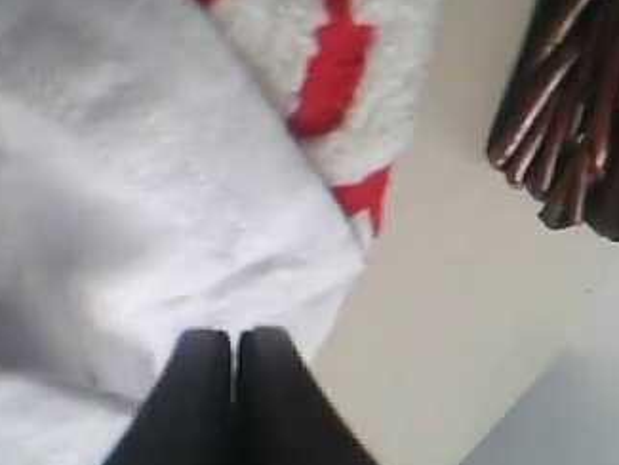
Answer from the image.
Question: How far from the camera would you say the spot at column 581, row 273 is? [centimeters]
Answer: ~63.2 centimeters.

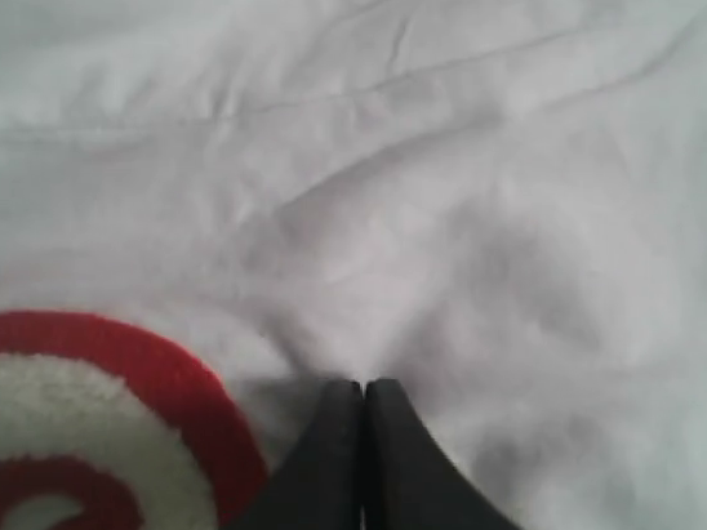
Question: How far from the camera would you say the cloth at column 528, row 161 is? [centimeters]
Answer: ~12.4 centimeters.

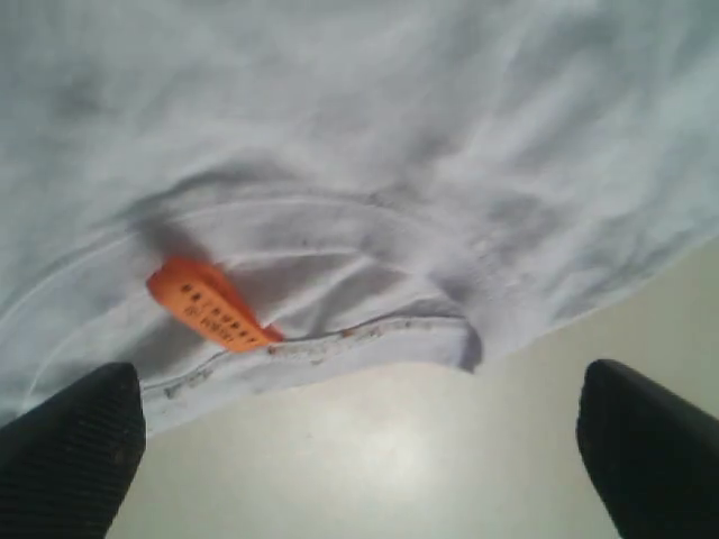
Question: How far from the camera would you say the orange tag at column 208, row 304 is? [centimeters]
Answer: ~16.8 centimeters.

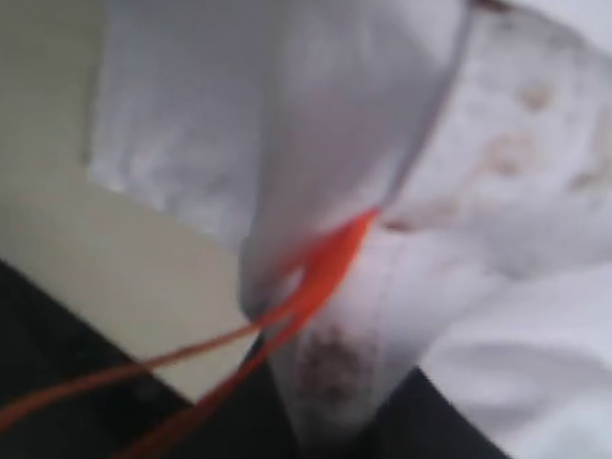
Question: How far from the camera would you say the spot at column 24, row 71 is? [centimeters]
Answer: ~43.9 centimeters.

